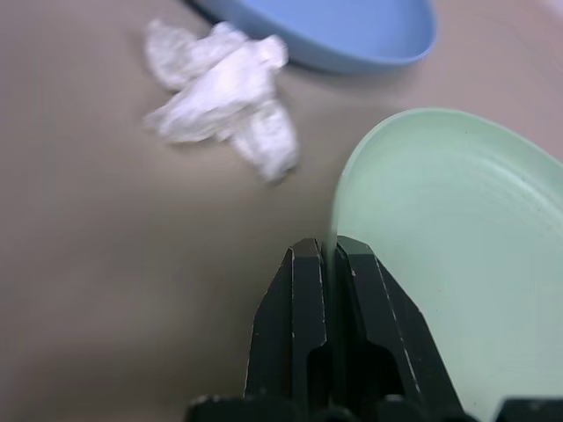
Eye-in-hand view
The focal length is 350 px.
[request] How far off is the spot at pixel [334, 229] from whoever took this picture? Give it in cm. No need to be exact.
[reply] Depth: 10 centimetres.
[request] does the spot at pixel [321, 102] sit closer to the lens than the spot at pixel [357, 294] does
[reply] No
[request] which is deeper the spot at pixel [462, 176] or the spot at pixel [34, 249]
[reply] The spot at pixel [462, 176], it's more distant.
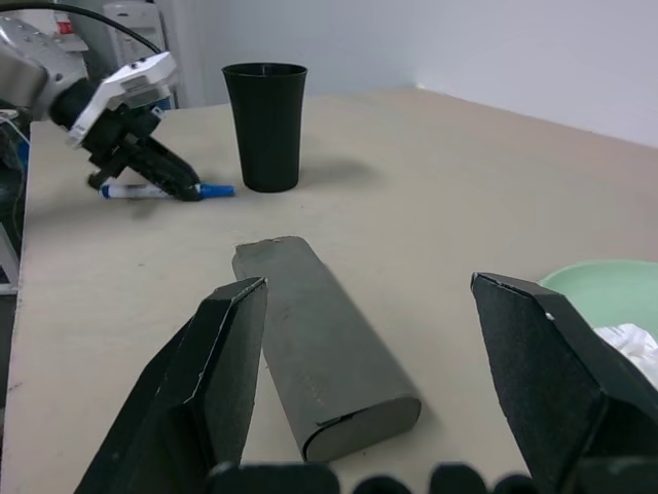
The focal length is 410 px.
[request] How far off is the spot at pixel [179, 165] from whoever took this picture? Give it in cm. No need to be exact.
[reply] Depth: 39 centimetres.
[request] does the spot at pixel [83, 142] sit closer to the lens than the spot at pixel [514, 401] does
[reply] No
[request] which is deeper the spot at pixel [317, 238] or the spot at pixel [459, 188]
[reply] The spot at pixel [459, 188], it's more distant.
